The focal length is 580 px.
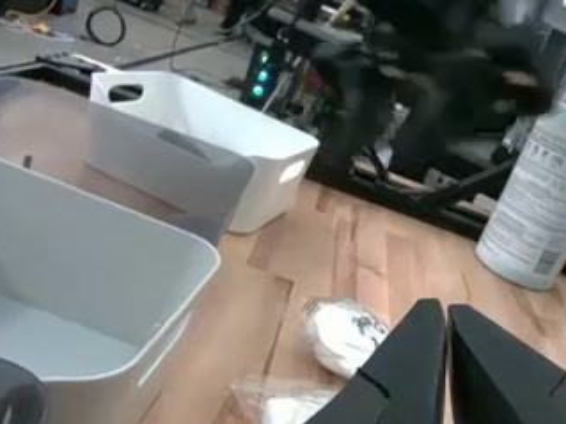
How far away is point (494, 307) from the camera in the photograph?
60.8 centimetres

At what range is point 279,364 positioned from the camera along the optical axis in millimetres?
421

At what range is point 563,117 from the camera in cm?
59.5

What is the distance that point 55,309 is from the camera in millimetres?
421

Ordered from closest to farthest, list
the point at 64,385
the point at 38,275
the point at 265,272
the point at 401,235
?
the point at 64,385, the point at 38,275, the point at 265,272, the point at 401,235

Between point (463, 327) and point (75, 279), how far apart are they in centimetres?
35.5

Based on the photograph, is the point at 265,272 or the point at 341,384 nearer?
the point at 341,384

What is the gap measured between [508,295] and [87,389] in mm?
534

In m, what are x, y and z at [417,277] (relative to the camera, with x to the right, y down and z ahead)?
(0.150, 0.073, 0.623)

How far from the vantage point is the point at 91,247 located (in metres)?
0.387

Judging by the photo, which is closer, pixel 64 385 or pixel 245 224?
pixel 64 385

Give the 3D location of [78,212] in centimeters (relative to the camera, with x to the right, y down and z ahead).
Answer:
(-12.1, 0.0, 37.8)

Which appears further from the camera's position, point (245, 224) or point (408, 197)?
point (408, 197)

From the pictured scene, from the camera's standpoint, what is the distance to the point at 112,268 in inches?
15.30

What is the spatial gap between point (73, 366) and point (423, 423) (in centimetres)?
36.4

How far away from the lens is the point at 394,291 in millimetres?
579

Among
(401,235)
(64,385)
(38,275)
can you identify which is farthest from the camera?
(401,235)

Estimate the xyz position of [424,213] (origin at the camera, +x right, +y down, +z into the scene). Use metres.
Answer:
(0.197, 0.002, 0.776)

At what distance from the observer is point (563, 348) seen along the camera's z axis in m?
0.570

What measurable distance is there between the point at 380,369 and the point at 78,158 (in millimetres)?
533

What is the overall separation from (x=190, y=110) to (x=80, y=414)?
0.500 m

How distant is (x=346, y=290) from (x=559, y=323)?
10.72 inches

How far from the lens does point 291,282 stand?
0.534 meters
